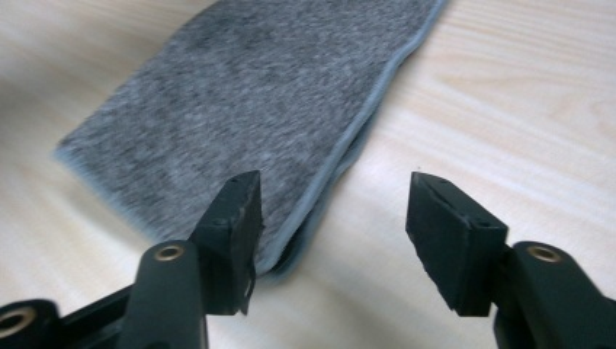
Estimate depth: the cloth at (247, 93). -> 19.2 cm
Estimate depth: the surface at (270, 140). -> 17.3 cm
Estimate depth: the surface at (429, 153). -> 16.1 cm
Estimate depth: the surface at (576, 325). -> 4.8 cm
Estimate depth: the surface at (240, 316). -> 13.2 cm
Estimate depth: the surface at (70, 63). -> 23.4 cm
